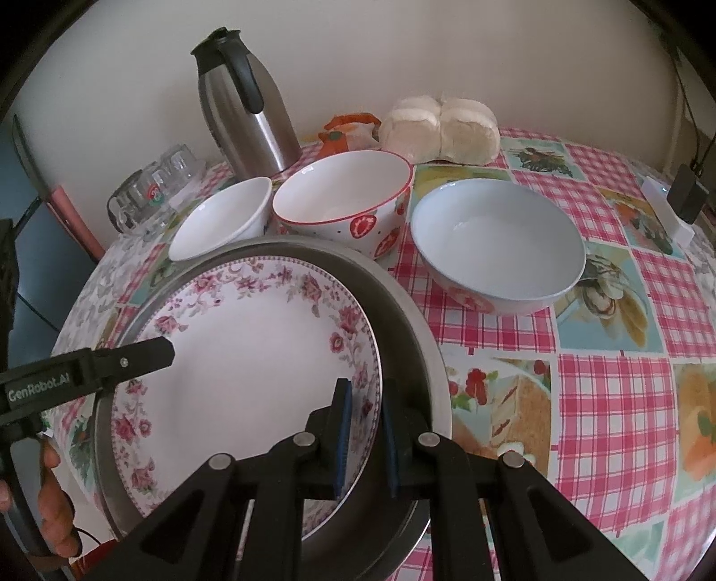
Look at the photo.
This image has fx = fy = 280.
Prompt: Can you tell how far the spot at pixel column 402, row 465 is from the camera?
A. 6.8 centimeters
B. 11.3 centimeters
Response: A

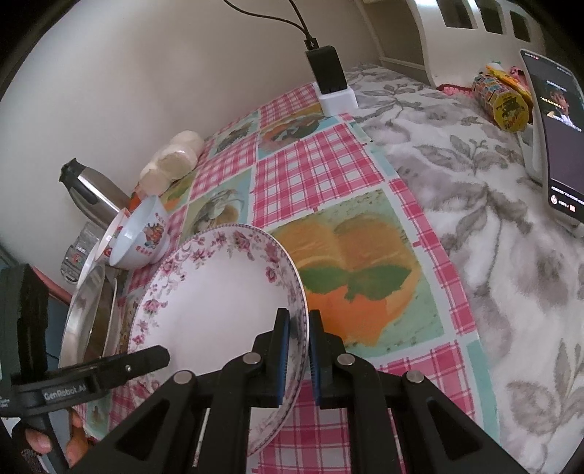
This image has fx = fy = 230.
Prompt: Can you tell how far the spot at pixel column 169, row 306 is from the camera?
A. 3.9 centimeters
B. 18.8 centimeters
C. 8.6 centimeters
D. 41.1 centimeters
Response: B

